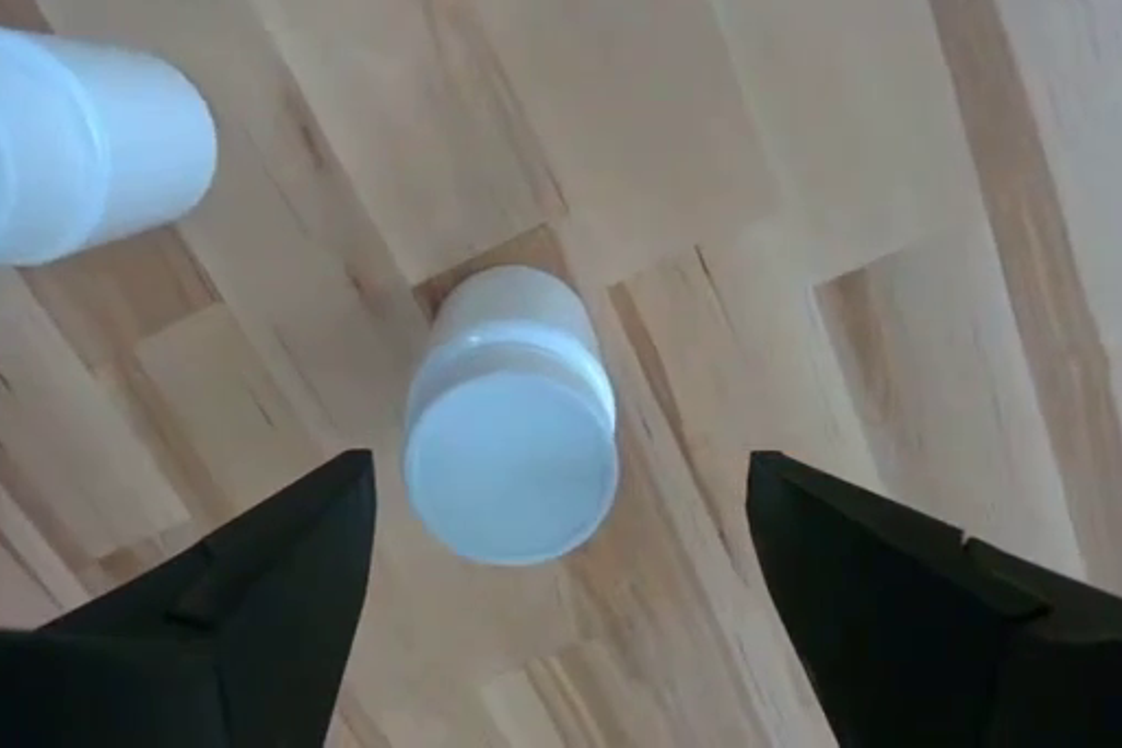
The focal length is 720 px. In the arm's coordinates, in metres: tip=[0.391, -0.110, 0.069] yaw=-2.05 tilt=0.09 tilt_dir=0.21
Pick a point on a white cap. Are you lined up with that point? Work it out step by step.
White cap: pixel (510, 464)
Going straight down, the gripper lands at: (568, 459)
Offset right in the image ≈ -0.008 m
Offset up in the image ≈ -0.001 m
Image right, in the arm's axes = (cos(yaw), sin(yaw)) = (cos(-2.05), sin(-2.05)) = (-0.461, -0.887)
Image up, in the arm's axes = (-sin(yaw), cos(yaw)) = (0.887, -0.461)
Move = offset right × image right + offset up × image up = -0.008 × (-0.461, -0.887) + (-0.001) × (0.887, -0.461) = (0.003, 0.008) m
New position = tip + move = (0.391, -0.110) + (0.003, 0.008) = (0.394, -0.102) m
Length of the move = √(0.003² + 0.008²) = 0.009 m
Lined up (within 0.02 m)? 0.009 < 0.02, so yes
